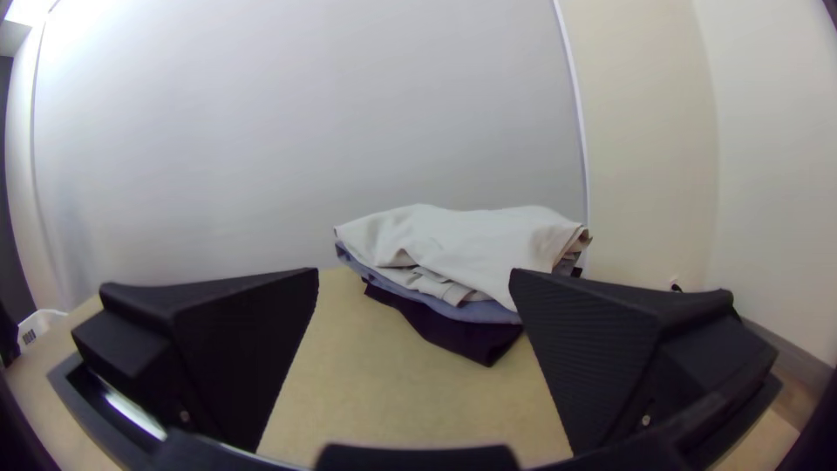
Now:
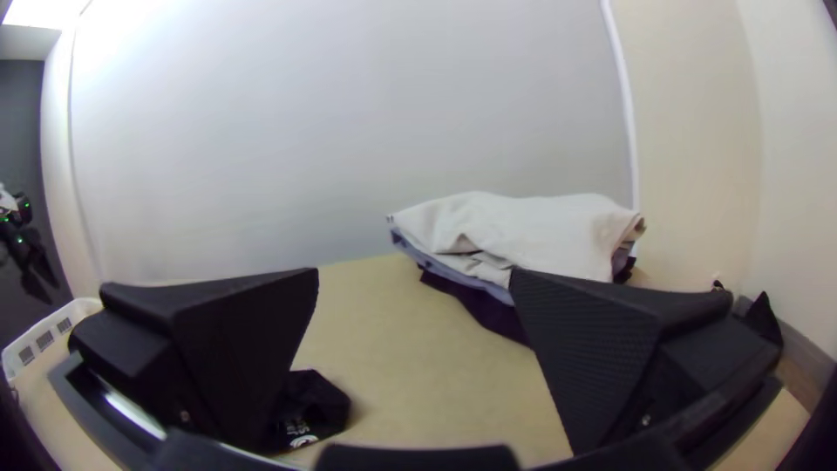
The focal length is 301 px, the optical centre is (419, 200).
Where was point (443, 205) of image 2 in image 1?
[386, 218]
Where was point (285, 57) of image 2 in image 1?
[238, 66]
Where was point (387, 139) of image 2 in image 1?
[334, 152]
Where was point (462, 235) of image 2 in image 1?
[401, 250]
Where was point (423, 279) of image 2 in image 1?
[367, 292]
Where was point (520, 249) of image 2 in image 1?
[459, 263]
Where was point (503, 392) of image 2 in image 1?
[446, 404]
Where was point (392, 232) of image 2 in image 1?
[337, 245]
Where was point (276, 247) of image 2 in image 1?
[227, 259]
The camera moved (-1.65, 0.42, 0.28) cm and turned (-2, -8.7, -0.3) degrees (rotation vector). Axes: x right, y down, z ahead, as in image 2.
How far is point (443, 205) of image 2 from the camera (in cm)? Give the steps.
Same point in image 1: (386, 218)
Lens distortion: small
With the camera's turn undone = (386, 218) rotated by (2, 8.7, 0.3) degrees = (432, 207)
Disparity in x = 432 − 443 = -11 px
Pixels from centre = 432 − 419 = 13 px
Depth = (focal length × move right − pixels from centre × move ahead) ÷ disparity = (301 × (-1.65) − 13 × 0.28) ÷ (-11) = (-496.65 − 3.64) ÷ (-11) = -500.29 ÷ (-11) = 45.5 cm
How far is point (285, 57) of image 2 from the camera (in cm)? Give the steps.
Same point in image 1: (238, 66)
Lens distortion: too large to triangulate
Depth ≈ 56.8 cm
